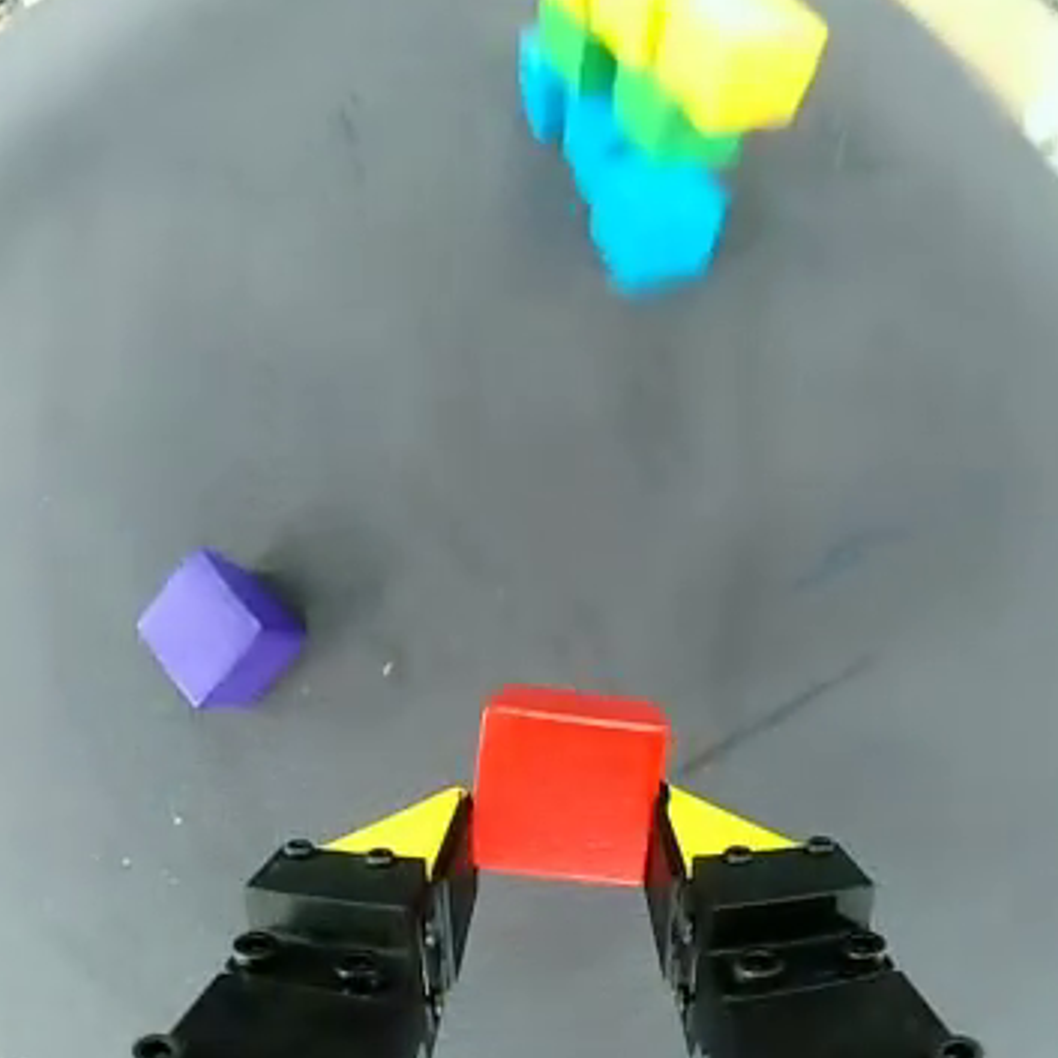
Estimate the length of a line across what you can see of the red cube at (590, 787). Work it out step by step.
True span ≈ 2.9 cm
Edge pixels: (479, 774), (657, 795)
Span in the image = √((657 − 479)² + (795 − 774)²) = 179 px
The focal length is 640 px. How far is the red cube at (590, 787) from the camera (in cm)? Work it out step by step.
Depth = focal length × true span / span in the image = 640 × 2.9 / 179 = 10.4 cm
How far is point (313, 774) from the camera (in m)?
0.16
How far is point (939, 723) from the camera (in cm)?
17.4
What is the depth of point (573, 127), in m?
0.18
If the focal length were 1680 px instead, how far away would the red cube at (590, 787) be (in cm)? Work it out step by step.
Depth = focal length × true span / span in the image = 1680 × 2.9 / 179 = 27.2 cm
